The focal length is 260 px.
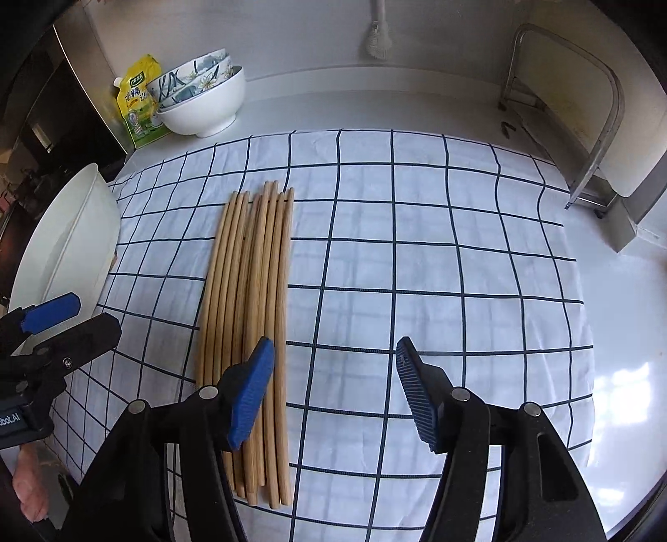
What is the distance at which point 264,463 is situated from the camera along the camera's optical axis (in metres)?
0.123

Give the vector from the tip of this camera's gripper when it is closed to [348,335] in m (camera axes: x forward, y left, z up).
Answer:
(0.028, -0.007, 0.005)

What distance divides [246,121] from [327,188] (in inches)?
8.42

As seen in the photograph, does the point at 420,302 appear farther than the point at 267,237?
No

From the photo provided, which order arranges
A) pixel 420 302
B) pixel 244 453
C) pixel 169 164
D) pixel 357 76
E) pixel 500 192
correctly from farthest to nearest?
pixel 357 76, pixel 169 164, pixel 500 192, pixel 420 302, pixel 244 453

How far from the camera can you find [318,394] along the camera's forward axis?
0.144 m

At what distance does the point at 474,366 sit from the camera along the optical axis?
13.7 centimetres

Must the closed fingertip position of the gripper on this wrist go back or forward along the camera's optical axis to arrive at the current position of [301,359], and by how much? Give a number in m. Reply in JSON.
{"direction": "forward", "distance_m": 0.025}

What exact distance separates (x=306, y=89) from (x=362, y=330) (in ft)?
1.203

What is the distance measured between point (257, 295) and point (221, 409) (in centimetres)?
10.3

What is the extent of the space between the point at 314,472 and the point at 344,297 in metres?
0.114

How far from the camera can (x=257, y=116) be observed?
0.299 meters

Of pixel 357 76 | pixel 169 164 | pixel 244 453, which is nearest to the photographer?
pixel 244 453

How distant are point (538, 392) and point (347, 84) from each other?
42.8cm

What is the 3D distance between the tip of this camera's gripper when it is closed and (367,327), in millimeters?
36

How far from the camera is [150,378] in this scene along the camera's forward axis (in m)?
0.155

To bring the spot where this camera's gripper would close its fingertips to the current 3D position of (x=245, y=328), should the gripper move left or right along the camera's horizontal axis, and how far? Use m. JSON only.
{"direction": "left", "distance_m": 0.060}

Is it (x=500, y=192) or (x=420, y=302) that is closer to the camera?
(x=420, y=302)

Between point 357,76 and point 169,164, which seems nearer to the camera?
point 169,164

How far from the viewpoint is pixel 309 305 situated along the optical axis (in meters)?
0.168

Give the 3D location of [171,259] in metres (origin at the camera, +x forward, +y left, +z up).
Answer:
(0.200, 0.150, 0.023)

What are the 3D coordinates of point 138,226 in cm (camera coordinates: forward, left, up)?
(23.1, 23.2, 6.9)

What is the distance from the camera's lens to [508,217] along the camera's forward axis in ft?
0.587

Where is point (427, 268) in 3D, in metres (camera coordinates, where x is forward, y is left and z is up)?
(0.169, -0.064, 0.011)

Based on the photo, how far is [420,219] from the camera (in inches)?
7.37

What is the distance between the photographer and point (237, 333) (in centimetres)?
16.0

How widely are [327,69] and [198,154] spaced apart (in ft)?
0.732
